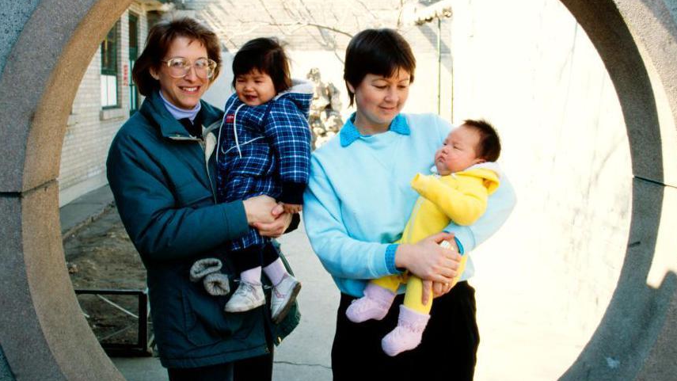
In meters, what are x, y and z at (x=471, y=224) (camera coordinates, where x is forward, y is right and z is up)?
(2.18, 0.45, -0.11)

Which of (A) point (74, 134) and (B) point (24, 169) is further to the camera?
(A) point (74, 134)

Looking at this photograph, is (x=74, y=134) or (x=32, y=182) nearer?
(x=32, y=182)

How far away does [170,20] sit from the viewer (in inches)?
90.1

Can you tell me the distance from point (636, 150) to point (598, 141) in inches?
94.4

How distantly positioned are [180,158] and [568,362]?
3.45 meters

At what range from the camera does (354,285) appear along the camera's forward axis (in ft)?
7.37

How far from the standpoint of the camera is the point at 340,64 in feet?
56.2

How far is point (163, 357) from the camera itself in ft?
7.39

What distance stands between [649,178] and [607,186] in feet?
7.70

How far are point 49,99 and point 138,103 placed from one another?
13742 mm

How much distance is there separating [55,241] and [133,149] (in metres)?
0.60

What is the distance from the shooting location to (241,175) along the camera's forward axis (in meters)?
2.40

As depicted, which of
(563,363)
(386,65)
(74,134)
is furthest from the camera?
(74,134)

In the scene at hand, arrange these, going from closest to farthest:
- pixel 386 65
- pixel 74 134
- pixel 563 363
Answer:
pixel 386 65, pixel 563 363, pixel 74 134

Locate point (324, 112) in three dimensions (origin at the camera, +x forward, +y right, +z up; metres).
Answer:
(16.40, -0.36, 1.96)

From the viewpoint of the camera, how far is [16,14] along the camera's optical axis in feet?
7.18

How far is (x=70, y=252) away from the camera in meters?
7.28

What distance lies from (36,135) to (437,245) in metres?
1.41

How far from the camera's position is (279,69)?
2475 mm

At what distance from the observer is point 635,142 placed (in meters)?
2.56

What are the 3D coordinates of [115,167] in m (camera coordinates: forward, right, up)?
(2.16, -0.75, 0.08)

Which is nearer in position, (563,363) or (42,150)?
(42,150)
